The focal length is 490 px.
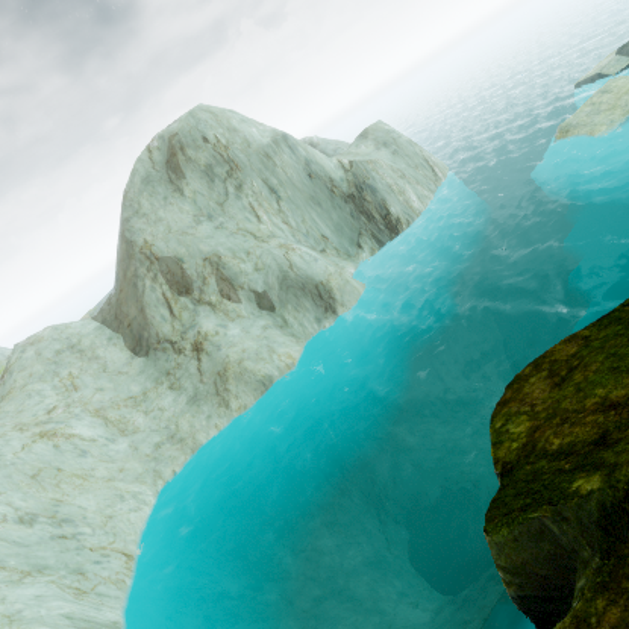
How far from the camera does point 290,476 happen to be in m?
21.2

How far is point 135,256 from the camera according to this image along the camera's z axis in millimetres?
27719

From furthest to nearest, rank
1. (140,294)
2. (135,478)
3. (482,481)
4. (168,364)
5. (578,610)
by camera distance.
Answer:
1. (140,294)
2. (168,364)
3. (135,478)
4. (482,481)
5. (578,610)

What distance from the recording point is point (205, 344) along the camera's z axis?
24579 millimetres

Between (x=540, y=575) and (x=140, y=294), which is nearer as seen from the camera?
(x=540, y=575)

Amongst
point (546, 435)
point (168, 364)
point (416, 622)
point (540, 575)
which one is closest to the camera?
point (540, 575)

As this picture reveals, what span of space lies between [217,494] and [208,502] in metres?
0.50

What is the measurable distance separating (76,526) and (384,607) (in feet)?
38.3

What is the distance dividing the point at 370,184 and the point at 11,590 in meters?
28.3

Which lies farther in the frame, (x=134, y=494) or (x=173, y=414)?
(x=173, y=414)

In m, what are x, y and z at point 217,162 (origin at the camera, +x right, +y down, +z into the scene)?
(-6.01, -9.31, 30.35)

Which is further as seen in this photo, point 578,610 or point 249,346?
point 249,346

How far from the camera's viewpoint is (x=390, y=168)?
34.3m

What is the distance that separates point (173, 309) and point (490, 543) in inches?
941

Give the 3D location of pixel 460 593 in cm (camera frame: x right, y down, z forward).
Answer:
(535, 1030, 1748)

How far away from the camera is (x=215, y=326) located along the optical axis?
998 inches

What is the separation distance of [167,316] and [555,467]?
23952mm

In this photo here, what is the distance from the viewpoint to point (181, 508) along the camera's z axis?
1991cm

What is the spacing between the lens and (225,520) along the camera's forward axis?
65.2 ft

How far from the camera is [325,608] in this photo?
16.9 metres

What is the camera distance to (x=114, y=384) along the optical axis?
82.9 ft

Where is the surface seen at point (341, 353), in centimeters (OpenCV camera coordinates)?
(136, 201, 2440)

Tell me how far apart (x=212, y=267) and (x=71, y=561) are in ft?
51.3
